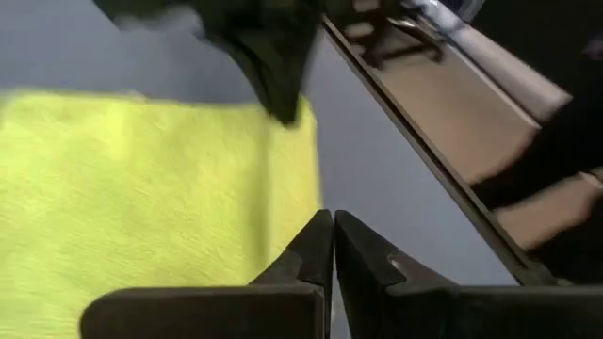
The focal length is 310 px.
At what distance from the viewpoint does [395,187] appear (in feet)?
0.702

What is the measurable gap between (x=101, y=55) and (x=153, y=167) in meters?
0.116

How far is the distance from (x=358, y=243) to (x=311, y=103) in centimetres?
18.2

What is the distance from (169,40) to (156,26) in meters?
0.023

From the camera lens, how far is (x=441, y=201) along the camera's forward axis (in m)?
0.215

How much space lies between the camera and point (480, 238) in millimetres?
204

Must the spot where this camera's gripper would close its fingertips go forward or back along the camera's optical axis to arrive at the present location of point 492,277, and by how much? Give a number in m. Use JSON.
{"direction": "forward", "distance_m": 0.080}

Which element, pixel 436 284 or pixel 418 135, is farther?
pixel 418 135

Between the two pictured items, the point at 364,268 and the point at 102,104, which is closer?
the point at 364,268

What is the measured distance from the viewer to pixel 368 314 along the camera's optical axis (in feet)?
0.219

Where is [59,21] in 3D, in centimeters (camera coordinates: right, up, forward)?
(-19.9, 12.3, 24.6)

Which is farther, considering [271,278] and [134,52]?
[134,52]

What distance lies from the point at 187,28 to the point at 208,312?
291 millimetres

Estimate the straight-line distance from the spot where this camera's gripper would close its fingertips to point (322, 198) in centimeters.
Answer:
9.1

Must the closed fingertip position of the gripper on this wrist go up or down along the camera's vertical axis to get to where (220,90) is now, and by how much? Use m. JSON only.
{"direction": "up", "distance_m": 0.083}

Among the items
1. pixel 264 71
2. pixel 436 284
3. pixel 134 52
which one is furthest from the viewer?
pixel 134 52

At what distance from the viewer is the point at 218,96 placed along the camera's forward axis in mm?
236

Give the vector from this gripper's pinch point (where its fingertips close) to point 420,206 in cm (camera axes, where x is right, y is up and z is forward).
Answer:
(7.0, -0.5, 10.0)

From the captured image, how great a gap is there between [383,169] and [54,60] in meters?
0.255

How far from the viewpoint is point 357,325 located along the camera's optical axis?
0.252 ft

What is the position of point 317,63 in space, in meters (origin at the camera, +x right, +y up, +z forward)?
(0.011, 0.097, 0.271)

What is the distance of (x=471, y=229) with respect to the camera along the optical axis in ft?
0.679

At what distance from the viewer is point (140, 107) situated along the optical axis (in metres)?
0.214

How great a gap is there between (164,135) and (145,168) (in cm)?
2.8

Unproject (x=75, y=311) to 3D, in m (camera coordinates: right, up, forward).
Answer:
(-0.112, -0.068, 0.148)

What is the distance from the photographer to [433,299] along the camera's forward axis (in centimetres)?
4.0

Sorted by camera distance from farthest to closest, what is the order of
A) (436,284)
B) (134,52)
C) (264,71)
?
(134,52) > (264,71) > (436,284)
